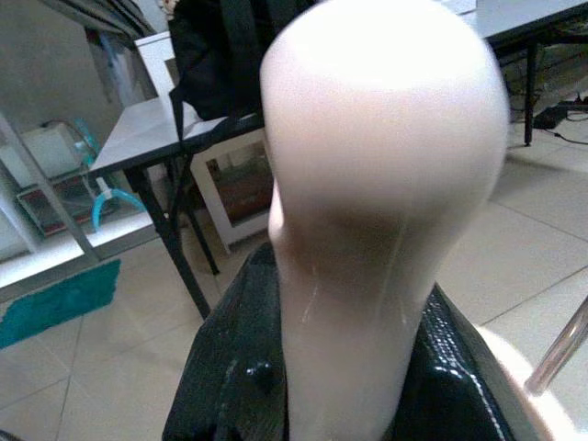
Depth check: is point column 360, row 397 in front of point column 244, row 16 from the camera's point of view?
Yes
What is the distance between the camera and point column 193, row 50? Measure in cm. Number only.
63.6
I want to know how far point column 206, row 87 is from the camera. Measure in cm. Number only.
65.8
